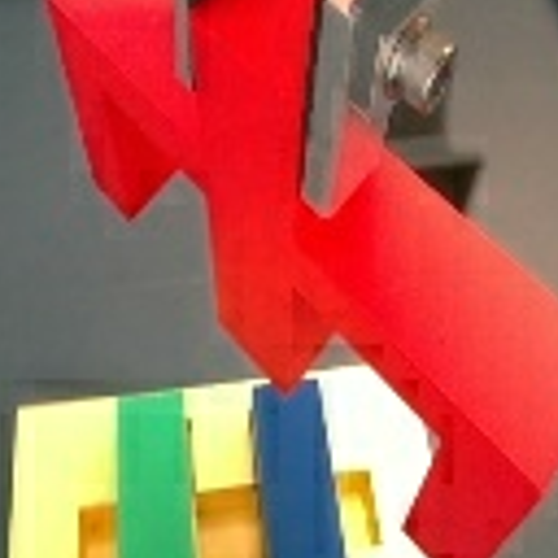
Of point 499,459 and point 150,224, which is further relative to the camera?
point 150,224

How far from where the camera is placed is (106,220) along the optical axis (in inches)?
20.05

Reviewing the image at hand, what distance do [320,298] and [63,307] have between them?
0.348 m

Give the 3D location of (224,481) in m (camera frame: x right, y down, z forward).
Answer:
(-0.030, 0.083, 0.374)

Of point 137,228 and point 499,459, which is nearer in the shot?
point 499,459

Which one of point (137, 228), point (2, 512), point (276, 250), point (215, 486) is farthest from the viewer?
point (137, 228)

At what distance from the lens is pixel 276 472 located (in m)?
0.350

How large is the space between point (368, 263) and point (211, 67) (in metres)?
0.049

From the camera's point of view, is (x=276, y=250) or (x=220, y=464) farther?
(x=220, y=464)

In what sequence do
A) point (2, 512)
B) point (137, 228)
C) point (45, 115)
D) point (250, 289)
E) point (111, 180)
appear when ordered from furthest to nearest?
point (45, 115) > point (137, 228) > point (2, 512) > point (111, 180) > point (250, 289)

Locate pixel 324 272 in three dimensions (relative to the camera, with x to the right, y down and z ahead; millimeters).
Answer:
(10, -1, 160)

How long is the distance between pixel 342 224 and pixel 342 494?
0.251 meters

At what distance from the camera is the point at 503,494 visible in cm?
15.3

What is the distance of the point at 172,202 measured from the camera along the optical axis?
52.1 cm

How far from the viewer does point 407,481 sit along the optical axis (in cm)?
38.2

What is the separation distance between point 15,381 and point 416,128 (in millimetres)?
338

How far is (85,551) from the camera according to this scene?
36.8 centimetres

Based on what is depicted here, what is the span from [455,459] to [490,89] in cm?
48.0

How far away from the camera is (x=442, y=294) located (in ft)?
0.522

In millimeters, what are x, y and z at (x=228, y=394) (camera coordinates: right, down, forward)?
(-29, 50, 396)

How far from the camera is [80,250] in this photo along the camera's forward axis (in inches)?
19.54

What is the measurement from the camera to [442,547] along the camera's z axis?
190 mm

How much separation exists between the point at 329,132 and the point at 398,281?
0.136 ft
